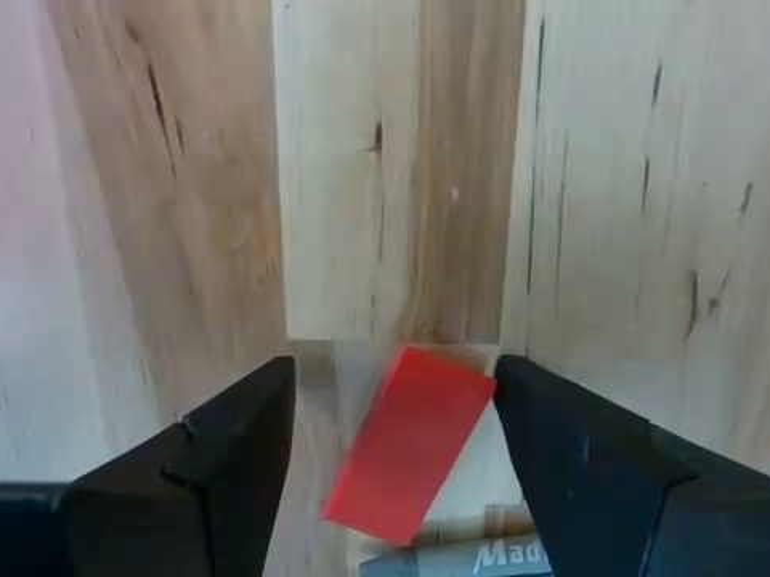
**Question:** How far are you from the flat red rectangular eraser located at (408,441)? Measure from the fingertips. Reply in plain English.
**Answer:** Straight-line range from the fingertips to the flat red rectangular eraser located at (408,441): 13 millimeters.

